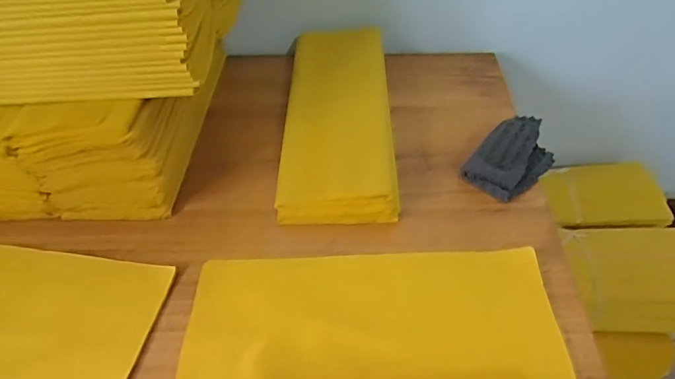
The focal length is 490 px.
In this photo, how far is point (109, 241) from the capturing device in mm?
507

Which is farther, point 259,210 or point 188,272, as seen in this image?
point 259,210

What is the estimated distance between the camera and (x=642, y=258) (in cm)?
69.6

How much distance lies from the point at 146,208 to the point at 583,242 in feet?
1.894

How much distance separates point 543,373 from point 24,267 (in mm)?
485

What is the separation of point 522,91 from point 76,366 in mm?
1111

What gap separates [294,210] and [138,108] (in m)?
0.179

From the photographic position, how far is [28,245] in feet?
1.659

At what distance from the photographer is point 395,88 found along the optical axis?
27.36 inches

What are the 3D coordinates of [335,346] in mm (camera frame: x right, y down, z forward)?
(-1, 131, 410)

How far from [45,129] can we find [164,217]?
0.140m

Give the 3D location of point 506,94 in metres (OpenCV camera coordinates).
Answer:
(0.222, -0.126, 0.646)

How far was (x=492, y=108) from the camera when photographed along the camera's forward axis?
0.629m

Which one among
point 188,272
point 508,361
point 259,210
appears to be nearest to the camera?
point 508,361

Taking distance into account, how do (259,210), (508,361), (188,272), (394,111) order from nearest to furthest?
(508,361) → (188,272) → (259,210) → (394,111)

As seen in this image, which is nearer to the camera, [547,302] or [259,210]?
[547,302]

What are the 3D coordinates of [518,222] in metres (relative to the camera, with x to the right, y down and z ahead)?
(0.185, 0.033, 0.501)

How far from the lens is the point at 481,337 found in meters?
0.415

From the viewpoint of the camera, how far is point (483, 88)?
660 millimetres

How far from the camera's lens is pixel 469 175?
0.537 meters

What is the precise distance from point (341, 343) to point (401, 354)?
0.050 metres

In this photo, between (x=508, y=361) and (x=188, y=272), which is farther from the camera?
(x=188, y=272)

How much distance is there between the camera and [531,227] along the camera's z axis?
1.620 ft
